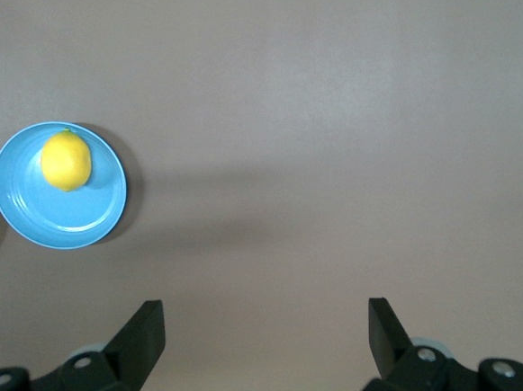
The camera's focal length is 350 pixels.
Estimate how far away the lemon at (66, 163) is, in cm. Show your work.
Actual span ≈ 8.1 cm
Edges: (53, 136), (79, 187)
Apparent span = √((79 − 53)² + (187 − 136)²) = 57 px
Depth = focal length × actual span ÷ apparent span = 350 × 8.1 ÷ 57 = 49.7 cm
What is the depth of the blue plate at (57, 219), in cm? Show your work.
Actual span ≈ 19.8 cm
Edges: (63, 122), (63, 248)
Apparent span = 248 − 122 = 126 px
Depth = focal length × actual span ÷ apparent span = 350 × 19.8 ÷ 126 = 55.0 cm
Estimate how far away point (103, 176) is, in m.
0.548
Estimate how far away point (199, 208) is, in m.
0.567
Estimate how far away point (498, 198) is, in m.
0.581
